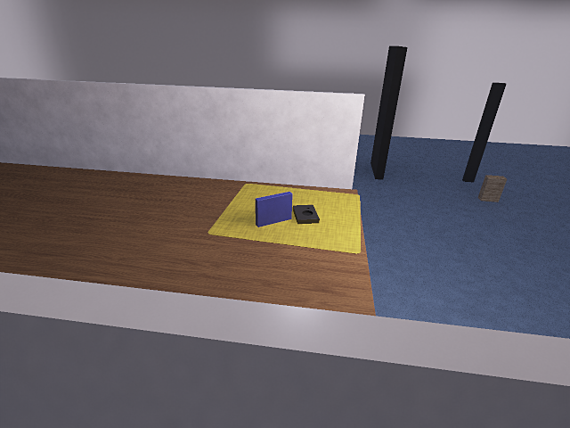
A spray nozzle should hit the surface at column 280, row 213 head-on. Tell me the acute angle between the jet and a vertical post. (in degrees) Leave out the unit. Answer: 90
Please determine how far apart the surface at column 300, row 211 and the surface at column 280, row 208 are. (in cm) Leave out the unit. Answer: 7.4
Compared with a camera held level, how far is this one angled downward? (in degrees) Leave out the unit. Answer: 29
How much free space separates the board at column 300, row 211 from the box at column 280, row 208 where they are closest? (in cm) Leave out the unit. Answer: 1.2
